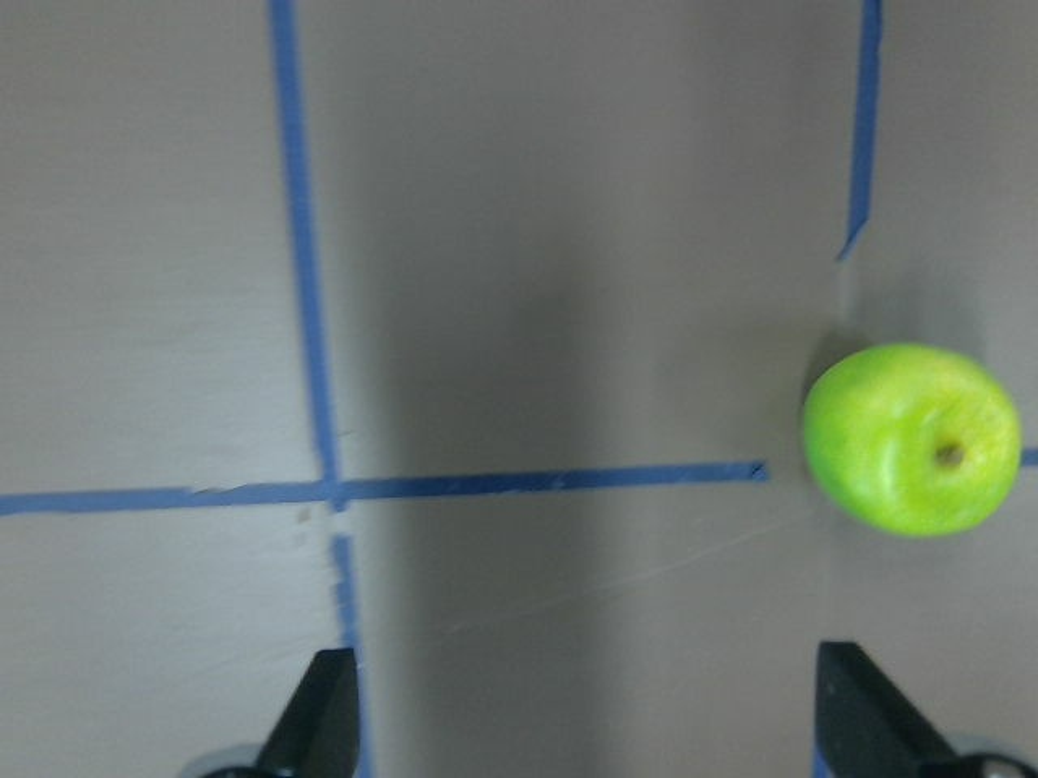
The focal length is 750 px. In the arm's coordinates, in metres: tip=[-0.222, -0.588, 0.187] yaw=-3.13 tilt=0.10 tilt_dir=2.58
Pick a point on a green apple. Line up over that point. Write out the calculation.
Green apple: at (910, 425)
Going straight down, the gripper lands at: (517, 447)
Offset right in the image ≈ 0.154 m
Offset up in the image ≈ 0.016 m
Image right, in the arm's axes = (cos(yaw), sin(yaw)) = (cos(-3.13), sin(-3.13)) = (-1.000, -0.012)
Image up, in the arm's axes = (-sin(yaw), cos(yaw)) = (0.012, -1.000)
Move = offset right · image right + offset up · image up = 0.154 · (-1.000, -0.012) + 0.016 · (0.012, -1.000) = (-0.154, -0.018) m
New position = tip + move = (-0.222, -0.588) + (-0.154, -0.018) = (-0.376, -0.606) m
Distance to move = √((-0.154)² + (-0.018)²) = 0.155 m
Lined up already (within 0.02 m)? 0.155 ≥ 0.02, so no
